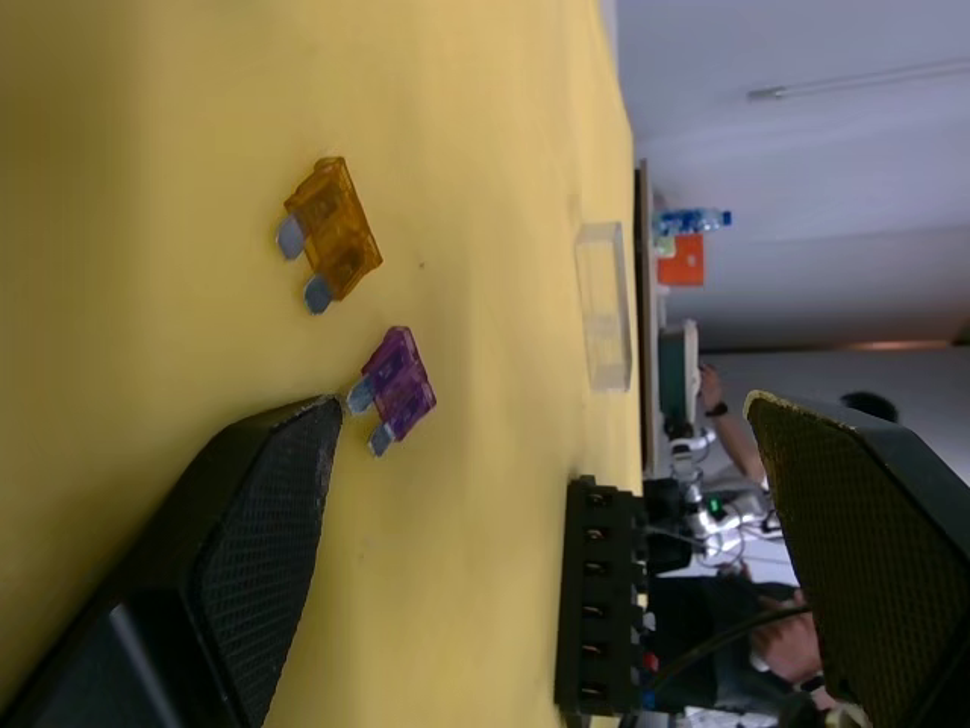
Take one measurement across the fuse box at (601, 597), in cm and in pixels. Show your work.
Real size ≈ 3.2 cm
Edges: (561, 595), (638, 600)
Apparent size = √((638 - 561)² + (600 - 595)²) = 77 px
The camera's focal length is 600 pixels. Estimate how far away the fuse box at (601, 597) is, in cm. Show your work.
Distance from the camera = focal length × real size / apparent size = 600 × 3.2 / 77 = 24.9 cm
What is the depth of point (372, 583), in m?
0.109
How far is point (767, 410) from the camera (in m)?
0.096
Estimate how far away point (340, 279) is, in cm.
10.0
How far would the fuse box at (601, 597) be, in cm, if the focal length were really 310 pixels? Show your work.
Distance from the camera = focal length × real size / apparent size = 310 × 3.2 / 77 = 12.9 cm
